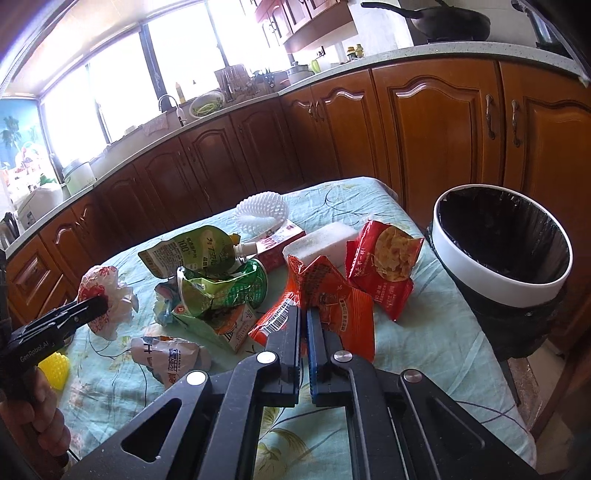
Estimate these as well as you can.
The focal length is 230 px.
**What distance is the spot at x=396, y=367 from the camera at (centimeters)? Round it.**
Approx. 14 centimeters

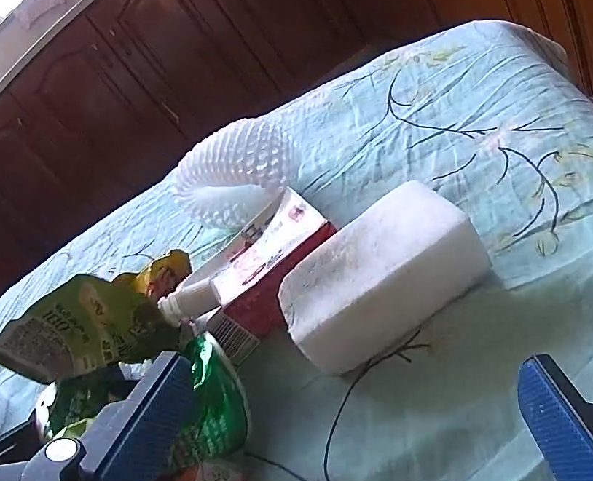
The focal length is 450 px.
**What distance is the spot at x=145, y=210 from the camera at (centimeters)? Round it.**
Approx. 41 centimeters

